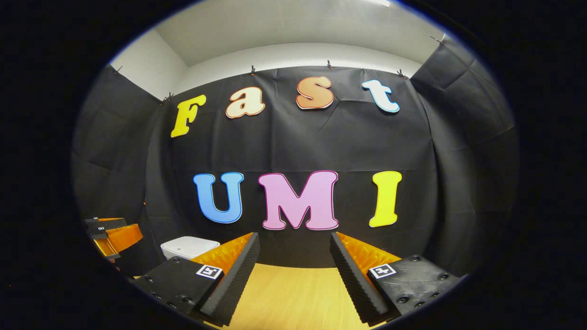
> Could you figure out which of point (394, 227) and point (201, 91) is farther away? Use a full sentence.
Between point (201, 91) and point (394, 227), the one that lies farther from the camera is point (201, 91).
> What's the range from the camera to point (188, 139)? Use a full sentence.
Point (188, 139) is at a depth of 827 mm.
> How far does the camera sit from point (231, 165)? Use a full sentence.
The estimated depth of point (231, 165) from the camera is 760 mm.
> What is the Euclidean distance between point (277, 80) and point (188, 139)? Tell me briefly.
Straight-line distance, point (277, 80) to point (188, 139): 713 mm.
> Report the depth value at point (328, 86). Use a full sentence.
The camera depth at point (328, 86) is 713 mm.
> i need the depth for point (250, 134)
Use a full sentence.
Point (250, 134) sits 757 mm from the camera.
